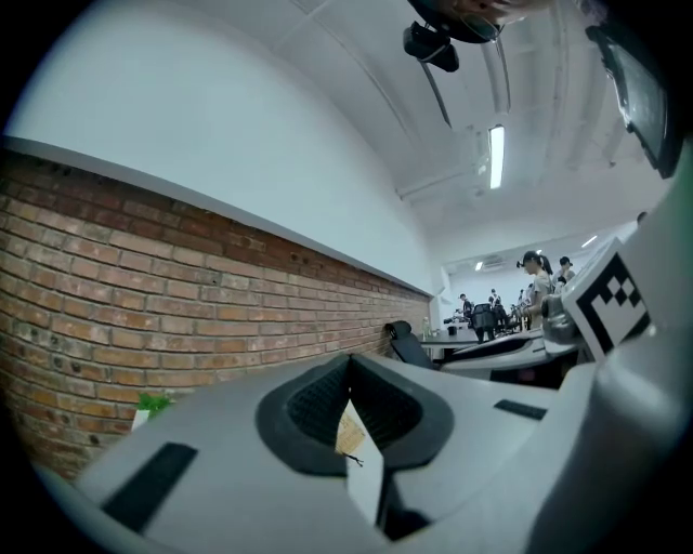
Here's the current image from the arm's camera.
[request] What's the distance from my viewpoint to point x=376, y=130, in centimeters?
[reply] Estimated at 148.1 centimeters.
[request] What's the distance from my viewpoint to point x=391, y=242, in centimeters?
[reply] Estimated at 150.7 centimeters.
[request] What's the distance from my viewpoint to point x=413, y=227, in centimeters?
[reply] Estimated at 243.4 centimeters.
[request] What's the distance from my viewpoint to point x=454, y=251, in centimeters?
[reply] Estimated at 295.6 centimeters.
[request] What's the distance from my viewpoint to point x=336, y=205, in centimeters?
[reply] Estimated at 89.8 centimeters.
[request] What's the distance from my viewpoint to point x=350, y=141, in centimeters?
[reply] Estimated at 124.4 centimeters.
